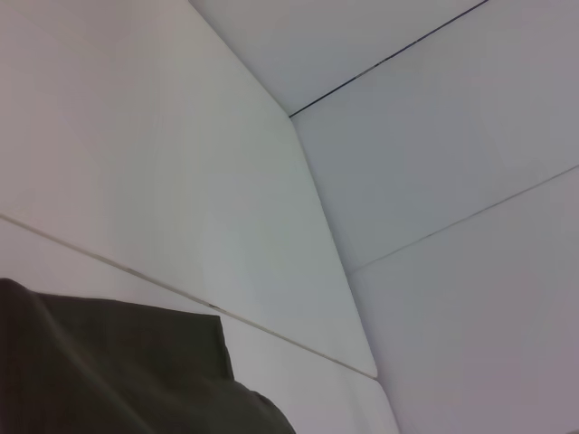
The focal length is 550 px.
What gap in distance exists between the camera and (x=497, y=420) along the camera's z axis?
75.7 cm

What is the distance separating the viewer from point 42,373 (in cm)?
30.6

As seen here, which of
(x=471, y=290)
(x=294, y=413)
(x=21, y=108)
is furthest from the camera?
(x=471, y=290)

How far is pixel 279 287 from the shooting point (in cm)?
67.1

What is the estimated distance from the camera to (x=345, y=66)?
1072 millimetres

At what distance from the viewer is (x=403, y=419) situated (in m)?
0.828

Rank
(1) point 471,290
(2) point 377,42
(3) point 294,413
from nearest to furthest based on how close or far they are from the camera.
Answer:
(3) point 294,413
(1) point 471,290
(2) point 377,42

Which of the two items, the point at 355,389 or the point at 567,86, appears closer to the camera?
the point at 355,389

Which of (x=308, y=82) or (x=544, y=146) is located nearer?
(x=544, y=146)

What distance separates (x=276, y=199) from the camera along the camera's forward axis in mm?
817

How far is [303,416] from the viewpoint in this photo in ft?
1.876

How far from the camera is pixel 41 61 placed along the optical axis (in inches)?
17.63

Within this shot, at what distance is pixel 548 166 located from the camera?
86.5 centimetres

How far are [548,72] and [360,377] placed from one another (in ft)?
1.932

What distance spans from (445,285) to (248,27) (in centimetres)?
54.1

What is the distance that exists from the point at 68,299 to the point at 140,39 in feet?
1.293

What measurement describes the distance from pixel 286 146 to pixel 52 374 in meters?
0.753

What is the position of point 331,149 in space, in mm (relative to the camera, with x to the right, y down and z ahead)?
(95, -140, 1084)

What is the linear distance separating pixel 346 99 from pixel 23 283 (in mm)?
872

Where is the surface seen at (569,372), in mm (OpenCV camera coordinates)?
(381, 203, 740)

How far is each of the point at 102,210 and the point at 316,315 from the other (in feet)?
1.277

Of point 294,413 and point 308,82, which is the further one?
point 308,82

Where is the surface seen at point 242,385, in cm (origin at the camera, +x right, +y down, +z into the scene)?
(-3.6, 14.3, 47.9)
